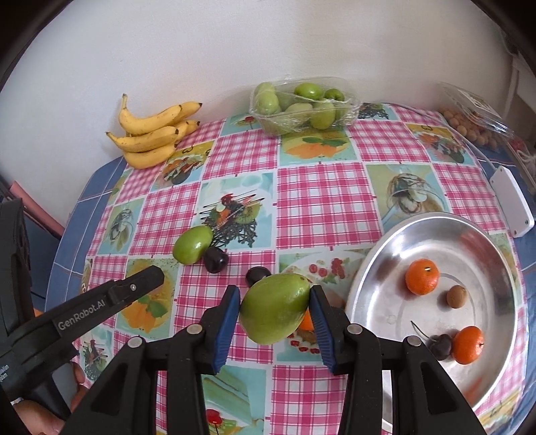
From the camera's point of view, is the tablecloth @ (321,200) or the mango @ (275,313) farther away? tablecloth
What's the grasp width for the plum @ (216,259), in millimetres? 30
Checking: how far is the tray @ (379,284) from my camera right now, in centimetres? 18.3
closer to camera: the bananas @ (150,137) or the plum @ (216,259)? plum
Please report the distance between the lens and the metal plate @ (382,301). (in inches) 7.0
